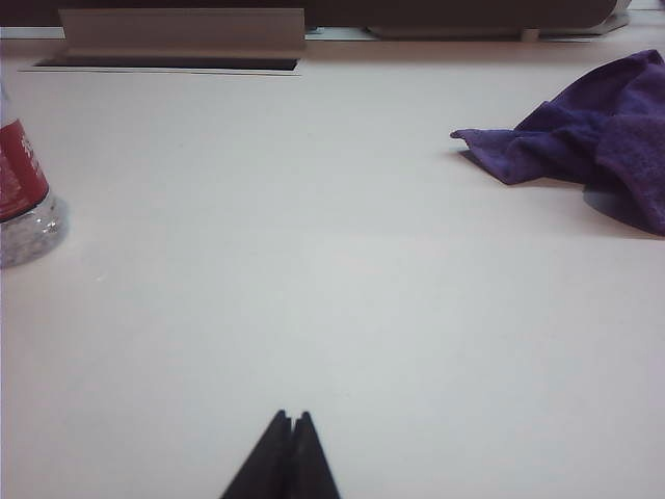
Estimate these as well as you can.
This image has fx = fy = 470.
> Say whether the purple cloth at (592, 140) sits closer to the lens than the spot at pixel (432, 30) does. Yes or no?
Yes
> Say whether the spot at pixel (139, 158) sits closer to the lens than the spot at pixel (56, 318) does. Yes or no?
No
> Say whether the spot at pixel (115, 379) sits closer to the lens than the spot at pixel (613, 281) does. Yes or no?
Yes
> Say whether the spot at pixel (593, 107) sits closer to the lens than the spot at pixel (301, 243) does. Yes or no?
No
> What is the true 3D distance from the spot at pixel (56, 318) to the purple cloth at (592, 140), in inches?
Around 15.3 in, point to point.
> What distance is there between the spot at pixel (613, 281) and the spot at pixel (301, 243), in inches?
7.8 in
